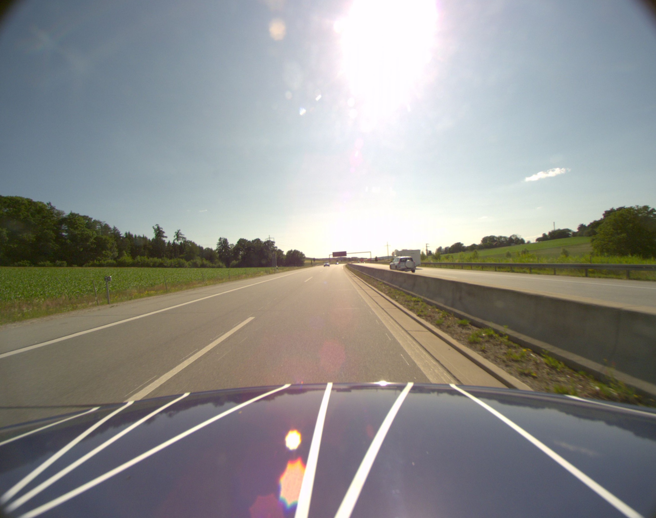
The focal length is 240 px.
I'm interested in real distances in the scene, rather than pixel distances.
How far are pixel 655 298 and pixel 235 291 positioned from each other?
57.0 ft

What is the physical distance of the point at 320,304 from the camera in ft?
29.9

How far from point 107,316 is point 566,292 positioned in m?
17.1

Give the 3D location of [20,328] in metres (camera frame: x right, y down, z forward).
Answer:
(-9.02, 2.02, 7.02)

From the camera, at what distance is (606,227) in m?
74.7

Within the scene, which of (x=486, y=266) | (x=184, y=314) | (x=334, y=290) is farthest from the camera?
(x=486, y=266)

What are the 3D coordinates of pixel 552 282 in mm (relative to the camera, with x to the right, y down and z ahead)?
(12184, 1258, 12801)

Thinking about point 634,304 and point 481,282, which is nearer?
point 634,304

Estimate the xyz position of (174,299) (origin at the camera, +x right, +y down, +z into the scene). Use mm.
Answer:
(-7536, 2003, 11750)

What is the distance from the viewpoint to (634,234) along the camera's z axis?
68.4m

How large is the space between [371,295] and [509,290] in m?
5.88

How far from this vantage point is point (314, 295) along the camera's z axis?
11.6 meters

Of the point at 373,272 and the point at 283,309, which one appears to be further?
the point at 373,272

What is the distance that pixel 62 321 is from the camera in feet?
25.4

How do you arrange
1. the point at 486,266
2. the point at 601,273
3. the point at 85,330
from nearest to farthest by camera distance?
1. the point at 85,330
2. the point at 601,273
3. the point at 486,266

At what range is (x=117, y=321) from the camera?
293 inches

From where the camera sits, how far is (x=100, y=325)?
6.95 meters

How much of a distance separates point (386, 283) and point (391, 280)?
0.99 m

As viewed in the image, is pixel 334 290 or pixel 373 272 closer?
pixel 334 290

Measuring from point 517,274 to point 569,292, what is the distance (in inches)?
433

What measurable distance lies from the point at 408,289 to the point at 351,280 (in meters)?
9.63

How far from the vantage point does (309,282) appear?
1869 centimetres

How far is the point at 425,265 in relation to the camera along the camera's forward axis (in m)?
18.6
